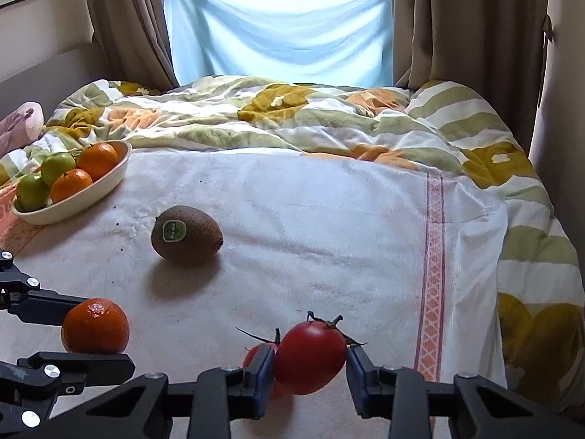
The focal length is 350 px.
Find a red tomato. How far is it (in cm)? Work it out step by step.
Position in the image: (311, 353)
Edges: (281, 384), (336, 329)
Size in pixels = √((336 - 281)² + (384 - 329)²) = 78 px
Real size ≈ 3.3 cm
Distance from the camera = focal length · real size / size in pixels = 350 · 3.3 / 78 = 14.8 cm
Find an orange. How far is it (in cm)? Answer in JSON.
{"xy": [95, 328], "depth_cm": 14.3}
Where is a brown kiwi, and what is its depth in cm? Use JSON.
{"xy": [186, 236], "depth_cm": 26.5}
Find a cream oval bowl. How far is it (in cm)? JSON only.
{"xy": [77, 202], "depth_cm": 34.3}
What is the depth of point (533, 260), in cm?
48.7
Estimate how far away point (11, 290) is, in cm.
13.0
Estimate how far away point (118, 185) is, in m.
0.407
